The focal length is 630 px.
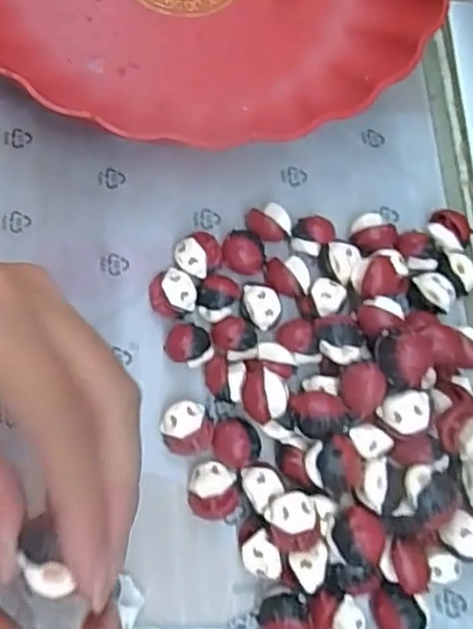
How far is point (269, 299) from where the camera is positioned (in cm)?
27.1

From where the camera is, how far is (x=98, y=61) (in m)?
0.278

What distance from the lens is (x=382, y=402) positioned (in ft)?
0.858

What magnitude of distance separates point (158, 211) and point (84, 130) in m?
0.051

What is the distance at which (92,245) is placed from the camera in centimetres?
27.0

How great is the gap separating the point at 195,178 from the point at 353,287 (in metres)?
0.083

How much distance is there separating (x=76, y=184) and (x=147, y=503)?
135mm

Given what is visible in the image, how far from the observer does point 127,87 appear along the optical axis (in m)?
0.281

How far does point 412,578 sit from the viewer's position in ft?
0.878

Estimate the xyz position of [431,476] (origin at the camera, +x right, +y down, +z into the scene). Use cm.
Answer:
(6.7, 5.4, 25.9)

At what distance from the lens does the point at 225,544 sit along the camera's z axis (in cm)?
27.3

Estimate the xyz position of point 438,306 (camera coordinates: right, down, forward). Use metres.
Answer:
(0.083, -0.008, 0.290)

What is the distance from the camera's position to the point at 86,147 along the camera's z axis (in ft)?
0.896

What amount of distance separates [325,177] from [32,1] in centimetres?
16.6

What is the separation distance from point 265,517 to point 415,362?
78mm

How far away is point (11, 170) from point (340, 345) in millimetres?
158

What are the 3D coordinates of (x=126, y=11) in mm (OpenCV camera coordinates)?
(-54, -152, 288)

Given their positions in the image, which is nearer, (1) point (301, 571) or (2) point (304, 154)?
(1) point (301, 571)

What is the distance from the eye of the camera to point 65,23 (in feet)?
0.910
